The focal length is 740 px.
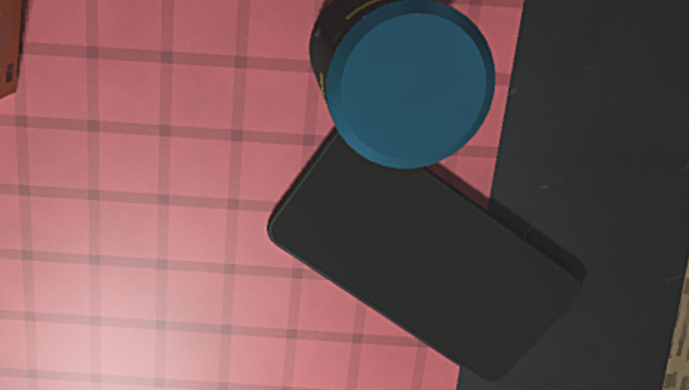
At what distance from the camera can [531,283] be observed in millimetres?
400

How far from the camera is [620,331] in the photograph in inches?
16.66

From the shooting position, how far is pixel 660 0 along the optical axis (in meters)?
0.374

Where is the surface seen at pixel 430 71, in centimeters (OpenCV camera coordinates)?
(2.6, -3.8, 23.6)

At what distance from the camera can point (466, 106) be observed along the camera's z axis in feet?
0.787

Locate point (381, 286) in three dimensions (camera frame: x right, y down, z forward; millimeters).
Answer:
(19, 48, 393)

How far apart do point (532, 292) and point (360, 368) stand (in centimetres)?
10.0

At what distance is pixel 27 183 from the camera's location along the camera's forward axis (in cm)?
36.8

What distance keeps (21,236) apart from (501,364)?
26.7 cm

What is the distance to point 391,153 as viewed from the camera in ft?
0.794

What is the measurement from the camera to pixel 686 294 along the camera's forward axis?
4.411 ft

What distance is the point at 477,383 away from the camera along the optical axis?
425 millimetres
